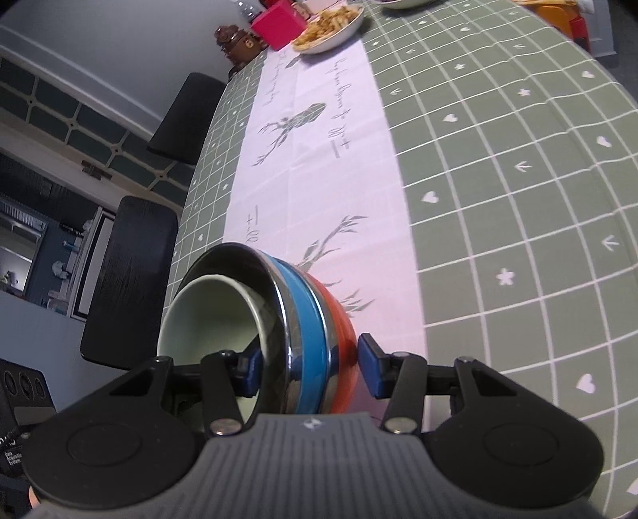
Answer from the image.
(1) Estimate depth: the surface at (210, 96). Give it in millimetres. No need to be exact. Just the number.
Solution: 850
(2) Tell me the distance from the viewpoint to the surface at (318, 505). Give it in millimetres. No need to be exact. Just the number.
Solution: 36
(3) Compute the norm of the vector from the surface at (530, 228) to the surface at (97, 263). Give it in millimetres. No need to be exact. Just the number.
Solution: 2140
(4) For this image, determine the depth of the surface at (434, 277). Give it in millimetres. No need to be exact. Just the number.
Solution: 240
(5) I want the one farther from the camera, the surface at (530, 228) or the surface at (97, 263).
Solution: surface at (97, 263)
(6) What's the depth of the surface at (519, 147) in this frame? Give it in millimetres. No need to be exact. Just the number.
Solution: 220
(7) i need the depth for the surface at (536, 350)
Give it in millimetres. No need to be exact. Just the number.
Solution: 167
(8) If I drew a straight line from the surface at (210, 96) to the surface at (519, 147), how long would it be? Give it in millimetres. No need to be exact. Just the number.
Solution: 960
